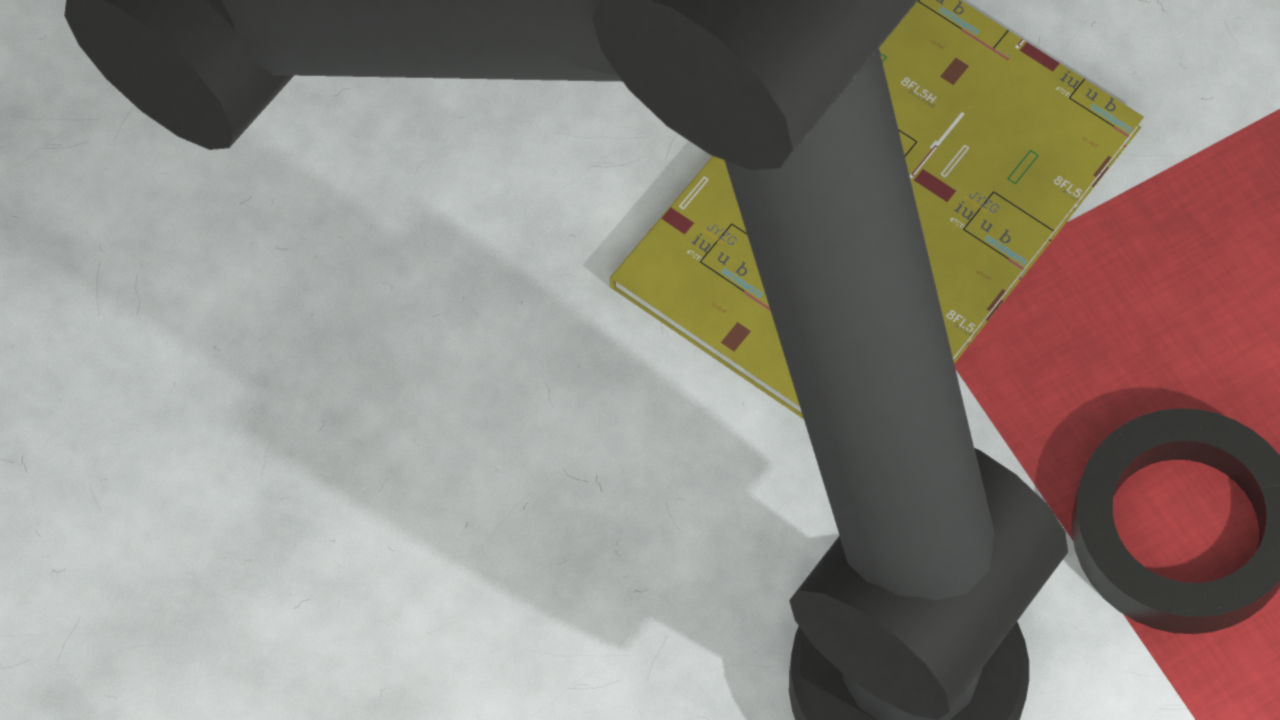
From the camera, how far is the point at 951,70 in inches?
75.31

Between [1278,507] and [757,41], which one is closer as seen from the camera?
[757,41]

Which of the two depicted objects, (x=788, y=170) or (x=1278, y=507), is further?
(x=1278, y=507)

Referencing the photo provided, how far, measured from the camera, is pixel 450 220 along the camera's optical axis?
6.194 ft

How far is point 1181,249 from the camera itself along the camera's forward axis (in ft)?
6.18

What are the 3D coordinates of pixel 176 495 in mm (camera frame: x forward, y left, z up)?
(1822, 232, -68)

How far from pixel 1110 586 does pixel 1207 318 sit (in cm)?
16.7

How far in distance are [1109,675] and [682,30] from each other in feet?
2.06

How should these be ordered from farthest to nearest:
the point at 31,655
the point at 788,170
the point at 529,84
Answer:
the point at 529,84 → the point at 31,655 → the point at 788,170

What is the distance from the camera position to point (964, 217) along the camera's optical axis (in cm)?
187.6

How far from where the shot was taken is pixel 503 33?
134.4cm

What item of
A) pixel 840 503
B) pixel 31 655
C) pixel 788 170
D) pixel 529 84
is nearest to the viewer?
pixel 788 170

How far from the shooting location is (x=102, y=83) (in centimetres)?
192.1

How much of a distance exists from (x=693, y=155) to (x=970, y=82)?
0.15 metres

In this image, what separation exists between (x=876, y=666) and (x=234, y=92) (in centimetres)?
41.1

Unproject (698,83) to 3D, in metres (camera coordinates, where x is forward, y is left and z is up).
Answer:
(1.283, -0.021, 0.097)

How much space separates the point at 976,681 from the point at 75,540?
45.3 cm

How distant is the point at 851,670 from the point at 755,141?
43.3 centimetres

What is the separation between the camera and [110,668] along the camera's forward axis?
1783mm

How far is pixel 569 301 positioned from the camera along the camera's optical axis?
1.87 m

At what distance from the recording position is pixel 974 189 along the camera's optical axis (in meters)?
1.88

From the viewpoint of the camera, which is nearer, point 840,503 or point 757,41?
point 757,41

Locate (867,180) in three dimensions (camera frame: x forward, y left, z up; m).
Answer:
(1.355, -0.085, 0.067)
